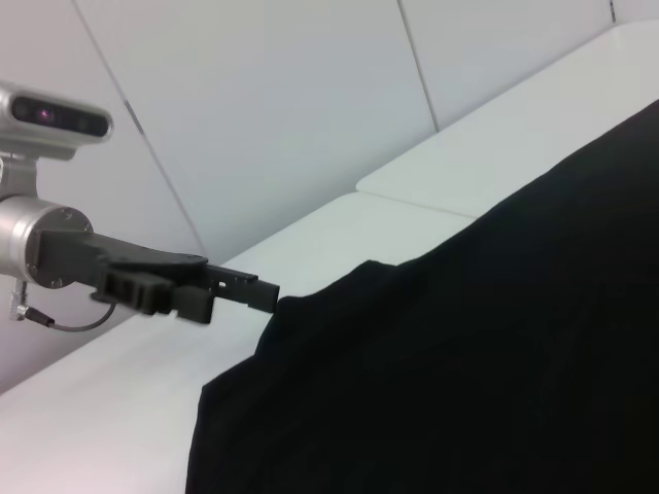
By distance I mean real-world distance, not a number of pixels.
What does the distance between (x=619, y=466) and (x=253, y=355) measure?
32.4 cm

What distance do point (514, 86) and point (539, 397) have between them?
700 millimetres

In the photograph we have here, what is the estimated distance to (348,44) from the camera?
0.85 m

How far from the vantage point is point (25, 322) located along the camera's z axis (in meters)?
0.75

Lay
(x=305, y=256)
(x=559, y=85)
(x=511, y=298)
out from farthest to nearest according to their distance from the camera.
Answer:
1. (x=559, y=85)
2. (x=305, y=256)
3. (x=511, y=298)

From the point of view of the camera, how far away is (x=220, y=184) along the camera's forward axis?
829mm

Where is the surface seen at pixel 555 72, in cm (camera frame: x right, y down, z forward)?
(33.6, -27.1, 96.3)

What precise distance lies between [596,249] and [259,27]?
50.2cm

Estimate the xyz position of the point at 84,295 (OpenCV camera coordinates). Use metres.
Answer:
(-0.316, 0.059, 0.792)

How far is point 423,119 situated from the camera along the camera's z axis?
935mm

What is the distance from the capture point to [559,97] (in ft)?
2.83

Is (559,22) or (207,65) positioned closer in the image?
(207,65)

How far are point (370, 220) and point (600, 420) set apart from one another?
42.4cm

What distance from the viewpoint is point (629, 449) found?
1.112 feet

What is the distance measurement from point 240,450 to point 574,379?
23.6 cm

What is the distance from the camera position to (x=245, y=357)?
22.73 inches

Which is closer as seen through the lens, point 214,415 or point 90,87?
point 214,415

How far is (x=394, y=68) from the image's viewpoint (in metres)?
0.89

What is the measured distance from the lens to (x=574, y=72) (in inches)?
36.57

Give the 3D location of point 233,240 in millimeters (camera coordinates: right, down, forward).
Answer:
(-141, -12, 860)

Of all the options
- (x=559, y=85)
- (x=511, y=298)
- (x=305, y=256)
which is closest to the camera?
(x=511, y=298)

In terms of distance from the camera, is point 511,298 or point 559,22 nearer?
point 511,298

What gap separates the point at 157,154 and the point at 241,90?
5.34 inches
